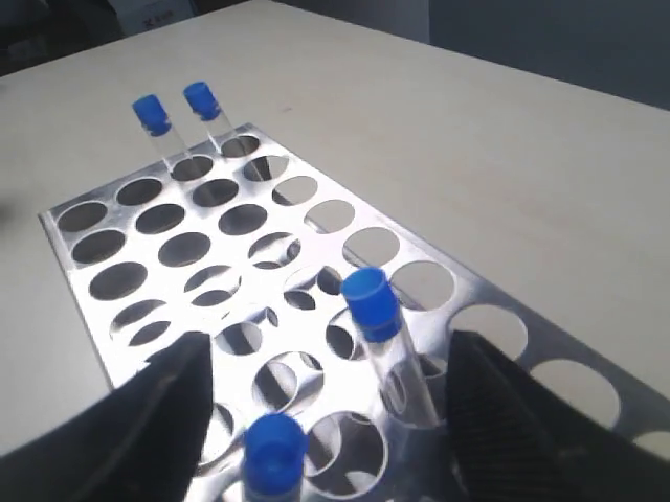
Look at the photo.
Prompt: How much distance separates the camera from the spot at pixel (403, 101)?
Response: 47 cm

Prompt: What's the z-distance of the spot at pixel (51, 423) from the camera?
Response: 24 cm

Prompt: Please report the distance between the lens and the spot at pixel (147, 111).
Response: 23 cm

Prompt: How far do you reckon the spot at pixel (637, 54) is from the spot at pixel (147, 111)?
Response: 68 cm

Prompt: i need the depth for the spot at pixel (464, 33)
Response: 95 cm

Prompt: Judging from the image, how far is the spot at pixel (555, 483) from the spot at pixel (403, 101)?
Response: 43 cm

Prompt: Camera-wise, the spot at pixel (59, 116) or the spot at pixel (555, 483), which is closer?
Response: The spot at pixel (555, 483)

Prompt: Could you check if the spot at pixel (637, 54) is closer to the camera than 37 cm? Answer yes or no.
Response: No

